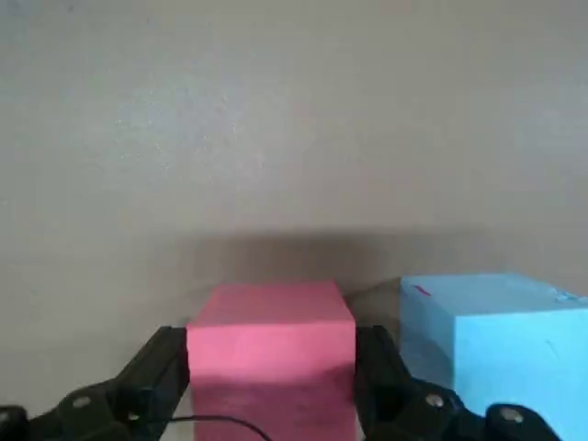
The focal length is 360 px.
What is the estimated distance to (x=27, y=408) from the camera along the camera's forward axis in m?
0.180

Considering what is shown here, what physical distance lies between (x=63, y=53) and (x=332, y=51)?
12.7cm

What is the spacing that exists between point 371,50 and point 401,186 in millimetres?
68

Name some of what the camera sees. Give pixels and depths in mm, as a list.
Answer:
- blue cube (501, 335): 129 mm
- red cube (273, 359): 117 mm

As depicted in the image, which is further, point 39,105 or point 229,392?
point 39,105

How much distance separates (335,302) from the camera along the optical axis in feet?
0.466

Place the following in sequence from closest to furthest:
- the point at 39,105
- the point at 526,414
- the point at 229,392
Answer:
1. the point at 526,414
2. the point at 229,392
3. the point at 39,105

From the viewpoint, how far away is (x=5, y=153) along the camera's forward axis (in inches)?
6.65

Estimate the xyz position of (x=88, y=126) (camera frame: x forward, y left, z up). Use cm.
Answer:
(17.0, 10.0, 4.7)

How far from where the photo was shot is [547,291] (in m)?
0.154

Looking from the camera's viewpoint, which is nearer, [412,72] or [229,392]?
[229,392]

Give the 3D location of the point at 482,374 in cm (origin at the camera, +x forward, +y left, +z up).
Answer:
(12.9, -6.8, -5.5)

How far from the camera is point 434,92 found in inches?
6.98

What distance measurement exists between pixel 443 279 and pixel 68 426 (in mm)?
159

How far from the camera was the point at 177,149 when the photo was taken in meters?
0.173

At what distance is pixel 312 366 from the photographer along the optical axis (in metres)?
0.117

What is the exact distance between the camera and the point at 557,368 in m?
0.131

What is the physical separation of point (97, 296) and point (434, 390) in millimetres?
160
